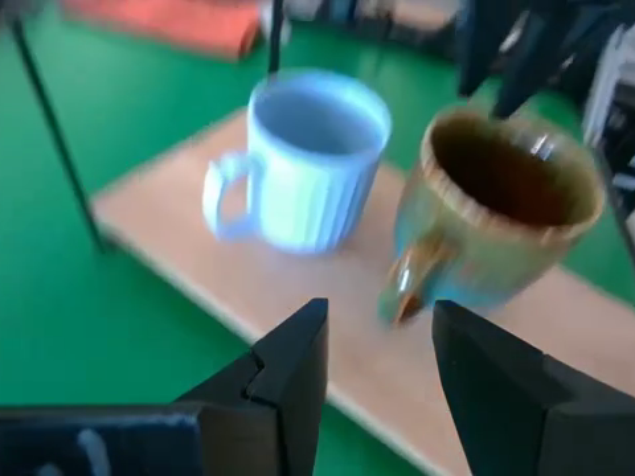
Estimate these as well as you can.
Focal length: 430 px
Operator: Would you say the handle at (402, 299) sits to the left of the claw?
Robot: nope
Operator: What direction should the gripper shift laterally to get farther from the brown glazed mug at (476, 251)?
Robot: left
